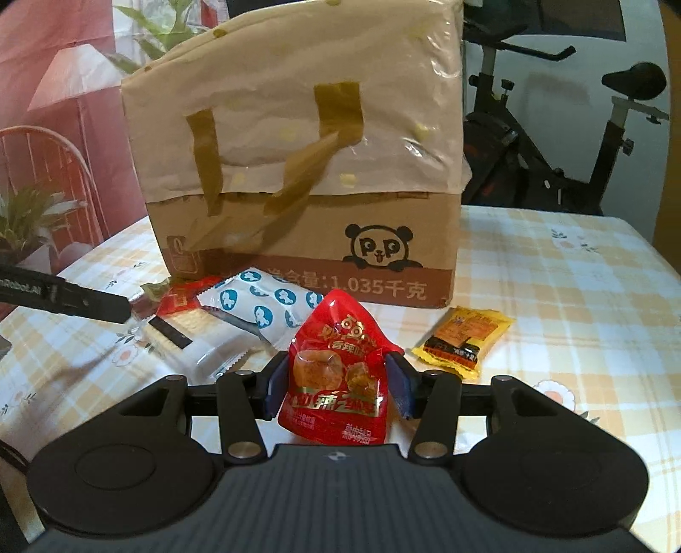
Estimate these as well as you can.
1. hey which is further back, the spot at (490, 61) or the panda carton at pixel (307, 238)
The spot at (490, 61)
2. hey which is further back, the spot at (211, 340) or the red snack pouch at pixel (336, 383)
The spot at (211, 340)
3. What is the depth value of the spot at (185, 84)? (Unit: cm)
18.8 centimetres
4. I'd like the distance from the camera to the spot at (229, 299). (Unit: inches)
8.7 inches
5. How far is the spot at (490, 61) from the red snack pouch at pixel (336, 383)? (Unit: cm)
132.1 centimetres
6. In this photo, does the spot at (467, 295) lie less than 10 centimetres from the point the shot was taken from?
No
